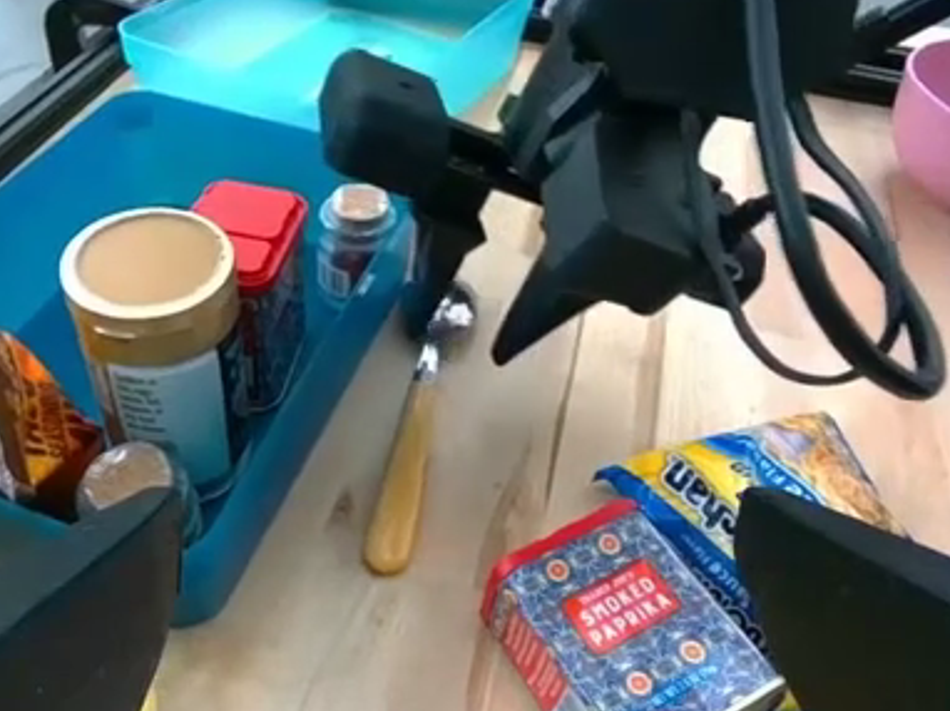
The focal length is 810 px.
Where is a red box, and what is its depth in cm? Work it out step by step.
Pixel: (632, 645)
Endpoints: (536, 698), (708, 589)
Size in pixels = sqrt((708 - 536)^2 + (698 - 589)^2) = 204 px
Real size: about 7.0 cm
Distance = focal length * real size / size in pixels = 810 * 7.0 / 204 = 27.8 cm
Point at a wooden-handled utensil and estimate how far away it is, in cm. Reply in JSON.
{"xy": [401, 476], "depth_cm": 35.3}
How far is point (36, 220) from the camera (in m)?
0.376
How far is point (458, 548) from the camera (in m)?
0.336
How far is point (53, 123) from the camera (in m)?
0.536
